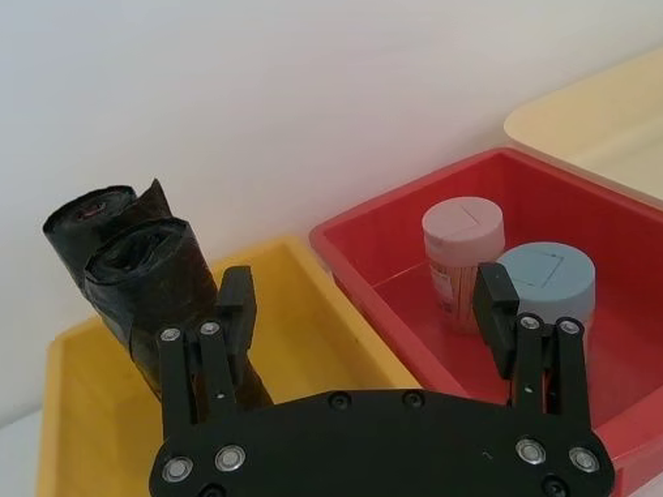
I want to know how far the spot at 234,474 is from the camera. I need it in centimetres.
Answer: About 10.4 centimetres
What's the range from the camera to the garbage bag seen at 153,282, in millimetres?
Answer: About 204 millimetres
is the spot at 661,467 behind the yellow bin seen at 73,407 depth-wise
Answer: No
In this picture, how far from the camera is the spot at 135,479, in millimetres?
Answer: About 329 millimetres
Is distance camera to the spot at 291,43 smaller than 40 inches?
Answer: Yes
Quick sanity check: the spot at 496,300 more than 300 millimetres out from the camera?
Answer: No
